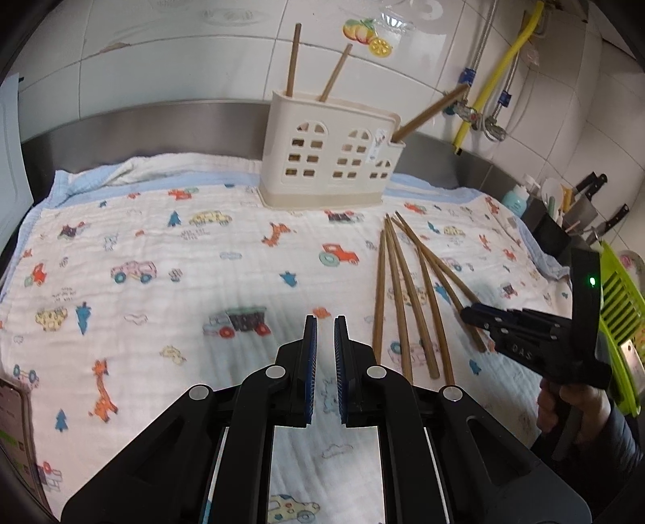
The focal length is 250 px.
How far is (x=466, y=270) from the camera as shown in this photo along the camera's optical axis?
12.72 inches

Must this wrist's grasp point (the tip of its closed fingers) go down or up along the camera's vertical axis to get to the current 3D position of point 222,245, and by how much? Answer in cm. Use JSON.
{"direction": "up", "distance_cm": 5.1}

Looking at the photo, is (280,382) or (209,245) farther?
(209,245)

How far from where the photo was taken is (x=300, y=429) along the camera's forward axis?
0.139m

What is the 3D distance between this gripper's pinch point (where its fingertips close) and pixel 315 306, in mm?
89

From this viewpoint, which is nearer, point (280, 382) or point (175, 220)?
point (280, 382)

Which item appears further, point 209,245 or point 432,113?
point 432,113

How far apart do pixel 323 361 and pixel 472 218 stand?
0.474 metres

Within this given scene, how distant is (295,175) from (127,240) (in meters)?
0.212

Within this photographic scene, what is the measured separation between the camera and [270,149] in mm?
266

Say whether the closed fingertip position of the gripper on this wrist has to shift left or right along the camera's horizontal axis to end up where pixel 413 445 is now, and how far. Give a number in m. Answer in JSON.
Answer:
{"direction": "right", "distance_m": 0.022}

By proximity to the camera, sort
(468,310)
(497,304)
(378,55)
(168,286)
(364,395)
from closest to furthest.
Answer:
(364,395), (168,286), (468,310), (497,304), (378,55)

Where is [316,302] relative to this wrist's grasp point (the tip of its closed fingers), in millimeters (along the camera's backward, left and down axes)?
(-91, 8, 2)

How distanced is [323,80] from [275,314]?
37.0cm

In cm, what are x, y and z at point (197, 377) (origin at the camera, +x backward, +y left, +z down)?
(-14.4, 9.0, 8.2)

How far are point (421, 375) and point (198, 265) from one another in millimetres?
228

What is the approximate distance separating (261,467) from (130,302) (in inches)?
7.81

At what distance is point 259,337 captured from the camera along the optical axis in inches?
7.21

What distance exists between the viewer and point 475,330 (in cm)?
23.8

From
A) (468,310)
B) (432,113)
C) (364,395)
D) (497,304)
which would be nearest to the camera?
(364,395)

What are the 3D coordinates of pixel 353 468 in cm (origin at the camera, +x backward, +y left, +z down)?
(-12.4, -1.9, 14.1)

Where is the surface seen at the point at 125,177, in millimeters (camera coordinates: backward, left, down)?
(-267, 300, -126)

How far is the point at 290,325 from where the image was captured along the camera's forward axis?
0.198m

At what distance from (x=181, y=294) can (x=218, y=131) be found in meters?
0.262

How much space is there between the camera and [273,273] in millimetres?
233

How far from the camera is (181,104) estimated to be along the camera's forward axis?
263 mm

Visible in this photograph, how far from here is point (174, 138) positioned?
0.961 feet
